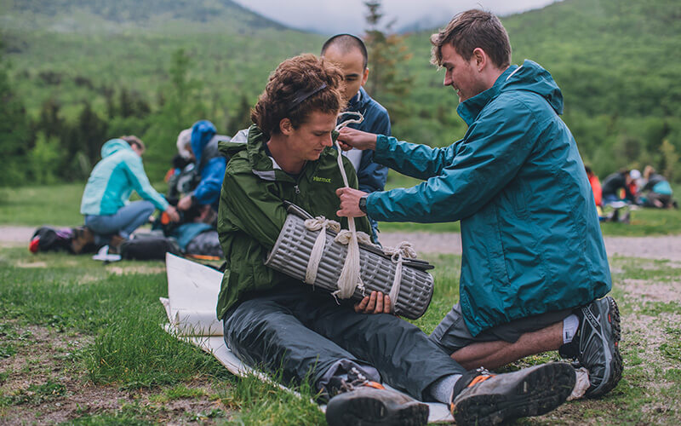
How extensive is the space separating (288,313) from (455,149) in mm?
1521

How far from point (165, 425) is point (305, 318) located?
118cm

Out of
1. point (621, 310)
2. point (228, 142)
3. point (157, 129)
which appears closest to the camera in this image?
point (228, 142)

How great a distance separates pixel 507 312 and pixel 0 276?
599 centimetres

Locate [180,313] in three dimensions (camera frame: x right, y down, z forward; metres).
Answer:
(-1.19, 0.74, 4.44)

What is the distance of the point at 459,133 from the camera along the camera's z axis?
135 ft

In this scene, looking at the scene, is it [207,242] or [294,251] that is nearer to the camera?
[294,251]

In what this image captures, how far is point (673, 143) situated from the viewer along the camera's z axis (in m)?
79.0

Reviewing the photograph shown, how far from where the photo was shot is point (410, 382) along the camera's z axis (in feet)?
10.4

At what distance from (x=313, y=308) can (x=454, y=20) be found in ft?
6.56

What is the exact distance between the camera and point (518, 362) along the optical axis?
3.91m

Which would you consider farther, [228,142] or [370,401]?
[228,142]

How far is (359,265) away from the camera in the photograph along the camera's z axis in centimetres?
350

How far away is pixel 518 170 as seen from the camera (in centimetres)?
335

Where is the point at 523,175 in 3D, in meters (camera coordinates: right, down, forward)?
(1.03, -0.21, 3.35)

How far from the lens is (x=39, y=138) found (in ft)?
190

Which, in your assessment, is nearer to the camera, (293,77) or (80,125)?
(293,77)

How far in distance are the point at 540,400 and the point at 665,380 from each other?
1233mm

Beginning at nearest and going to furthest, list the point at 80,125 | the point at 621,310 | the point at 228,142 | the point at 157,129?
the point at 228,142 < the point at 621,310 < the point at 157,129 < the point at 80,125

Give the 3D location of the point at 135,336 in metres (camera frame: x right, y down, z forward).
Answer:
(-1.24, 0.75, 3.61)

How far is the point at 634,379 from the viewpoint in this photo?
3484 millimetres

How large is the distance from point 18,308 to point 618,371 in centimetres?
461

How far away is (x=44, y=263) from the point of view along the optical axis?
367 inches
